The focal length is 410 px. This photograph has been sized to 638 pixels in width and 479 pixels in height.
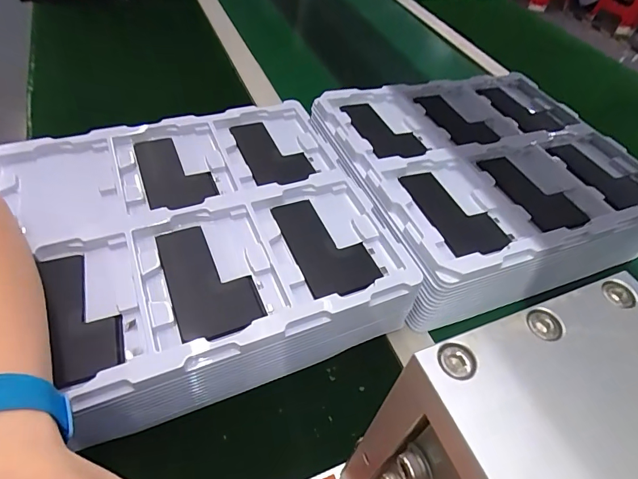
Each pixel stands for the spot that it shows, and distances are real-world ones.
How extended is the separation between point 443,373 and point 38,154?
45.2 centimetres

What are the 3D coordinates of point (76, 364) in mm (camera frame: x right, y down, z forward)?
(-157, 81, 268)

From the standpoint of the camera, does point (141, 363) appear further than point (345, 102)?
No

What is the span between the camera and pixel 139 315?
0.298m

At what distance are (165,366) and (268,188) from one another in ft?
0.598

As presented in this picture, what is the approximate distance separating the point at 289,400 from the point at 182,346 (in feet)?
0.363

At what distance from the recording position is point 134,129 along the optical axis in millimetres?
433

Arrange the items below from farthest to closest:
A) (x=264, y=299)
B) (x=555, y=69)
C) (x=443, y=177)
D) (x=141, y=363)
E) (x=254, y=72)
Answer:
(x=555, y=69) → (x=254, y=72) → (x=443, y=177) → (x=264, y=299) → (x=141, y=363)

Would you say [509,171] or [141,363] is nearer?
[141,363]

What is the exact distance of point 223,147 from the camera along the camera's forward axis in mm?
417

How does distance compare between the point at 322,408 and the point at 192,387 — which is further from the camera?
the point at 322,408

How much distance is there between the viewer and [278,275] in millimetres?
327

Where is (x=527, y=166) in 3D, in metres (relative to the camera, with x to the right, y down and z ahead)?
(0.227, -0.080, 0.451)

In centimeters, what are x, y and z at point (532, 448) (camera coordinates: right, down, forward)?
(4.8, 4.7, 9.2)

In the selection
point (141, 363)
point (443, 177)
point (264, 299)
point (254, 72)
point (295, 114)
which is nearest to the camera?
point (141, 363)

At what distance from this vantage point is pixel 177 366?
26.8 centimetres

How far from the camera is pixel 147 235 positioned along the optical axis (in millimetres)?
347

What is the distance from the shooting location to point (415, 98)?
1.688ft

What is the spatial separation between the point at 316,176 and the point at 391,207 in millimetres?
79

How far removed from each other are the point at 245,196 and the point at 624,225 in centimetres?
36.1

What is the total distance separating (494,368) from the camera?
103 millimetres

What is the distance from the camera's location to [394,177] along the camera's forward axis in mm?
403

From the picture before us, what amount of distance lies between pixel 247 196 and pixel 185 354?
0.512ft
